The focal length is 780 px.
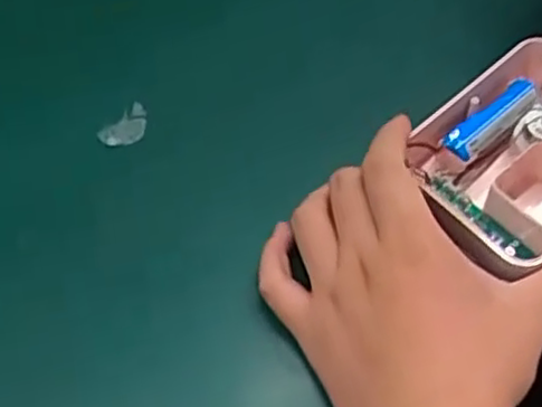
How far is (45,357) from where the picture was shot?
1.784 feet

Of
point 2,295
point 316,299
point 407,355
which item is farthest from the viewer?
point 2,295

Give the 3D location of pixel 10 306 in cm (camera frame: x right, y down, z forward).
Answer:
(-17.4, 6.9, 52.3)

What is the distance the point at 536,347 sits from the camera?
0.363m

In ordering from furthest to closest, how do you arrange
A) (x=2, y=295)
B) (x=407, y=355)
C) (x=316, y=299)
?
(x=2, y=295) > (x=316, y=299) > (x=407, y=355)

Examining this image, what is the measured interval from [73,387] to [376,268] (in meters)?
0.285

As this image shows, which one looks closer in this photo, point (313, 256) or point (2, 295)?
point (313, 256)

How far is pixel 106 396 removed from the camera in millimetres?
565

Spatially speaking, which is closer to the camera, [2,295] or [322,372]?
[322,372]

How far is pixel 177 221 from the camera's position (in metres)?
0.546

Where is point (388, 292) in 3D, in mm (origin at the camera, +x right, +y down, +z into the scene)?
(54, 41, 360)

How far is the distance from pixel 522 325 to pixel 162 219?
26.4cm

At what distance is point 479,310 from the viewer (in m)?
0.362

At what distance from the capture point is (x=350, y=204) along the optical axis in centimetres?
39.1

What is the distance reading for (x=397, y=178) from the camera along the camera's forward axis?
381 mm

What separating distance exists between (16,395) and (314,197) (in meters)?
0.269

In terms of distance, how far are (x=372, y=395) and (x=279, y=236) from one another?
10.9 cm

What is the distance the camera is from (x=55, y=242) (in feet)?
1.701

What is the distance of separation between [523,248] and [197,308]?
252 mm

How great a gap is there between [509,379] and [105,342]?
30.7cm

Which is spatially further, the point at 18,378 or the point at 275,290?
the point at 18,378

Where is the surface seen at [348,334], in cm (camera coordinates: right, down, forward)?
(3.6, 6.2, 36.8)

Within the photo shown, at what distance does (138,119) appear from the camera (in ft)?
1.602
